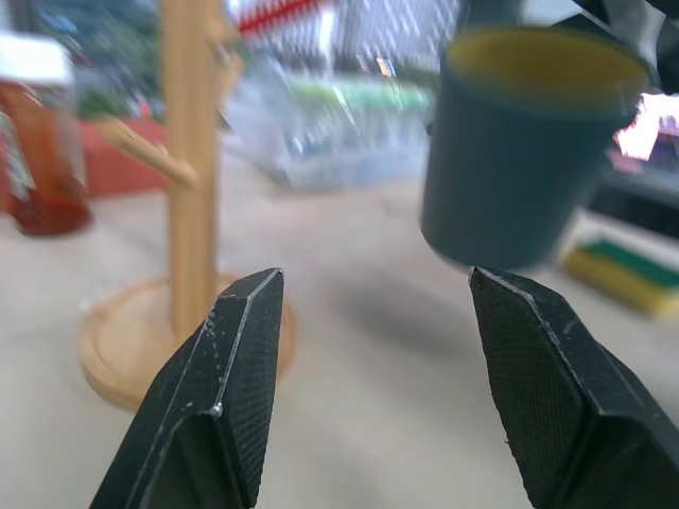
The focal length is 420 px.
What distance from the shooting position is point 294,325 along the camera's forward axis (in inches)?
11.27

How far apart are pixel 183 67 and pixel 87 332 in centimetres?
16.2

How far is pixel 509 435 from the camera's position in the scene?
0.081 meters

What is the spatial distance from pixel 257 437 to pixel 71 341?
229 millimetres

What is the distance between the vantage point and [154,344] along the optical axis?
0.236 meters

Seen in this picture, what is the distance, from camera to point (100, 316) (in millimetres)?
255

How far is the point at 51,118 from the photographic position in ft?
0.989

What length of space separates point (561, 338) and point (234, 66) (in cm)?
18.2

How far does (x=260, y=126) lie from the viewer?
1.750ft

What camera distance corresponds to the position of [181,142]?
0.643 ft

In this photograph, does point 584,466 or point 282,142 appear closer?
point 584,466

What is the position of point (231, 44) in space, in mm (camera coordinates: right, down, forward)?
(-47, -92, 180)

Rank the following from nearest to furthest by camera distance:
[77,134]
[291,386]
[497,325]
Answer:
[497,325], [291,386], [77,134]

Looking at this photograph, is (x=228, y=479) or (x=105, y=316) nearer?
(x=228, y=479)

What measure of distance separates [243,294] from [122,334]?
0.201 m

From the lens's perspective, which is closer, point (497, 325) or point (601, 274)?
point (497, 325)

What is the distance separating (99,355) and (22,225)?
19.4 centimetres

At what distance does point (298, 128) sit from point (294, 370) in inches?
13.42

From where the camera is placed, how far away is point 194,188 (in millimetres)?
207

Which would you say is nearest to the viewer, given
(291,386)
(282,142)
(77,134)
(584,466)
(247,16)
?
(584,466)

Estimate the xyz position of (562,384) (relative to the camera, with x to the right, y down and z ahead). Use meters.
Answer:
(0.033, 0.019, 0.061)

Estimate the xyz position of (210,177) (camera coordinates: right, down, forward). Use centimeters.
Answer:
(-6.6, -4.0, 21.4)

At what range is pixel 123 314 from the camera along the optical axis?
25.7 centimetres
